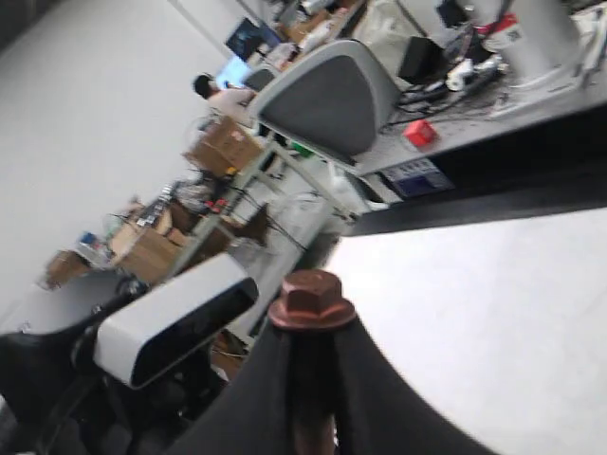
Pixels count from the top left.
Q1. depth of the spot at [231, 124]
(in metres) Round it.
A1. 1.82 metres

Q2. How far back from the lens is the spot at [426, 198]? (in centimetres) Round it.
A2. 72 centimetres

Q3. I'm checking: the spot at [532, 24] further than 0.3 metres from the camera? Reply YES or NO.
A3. YES

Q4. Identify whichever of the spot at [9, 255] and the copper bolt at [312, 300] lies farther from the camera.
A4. the spot at [9, 255]

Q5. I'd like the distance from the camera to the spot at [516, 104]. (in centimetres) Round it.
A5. 57 centimetres

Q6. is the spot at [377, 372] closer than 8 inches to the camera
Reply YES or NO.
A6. YES

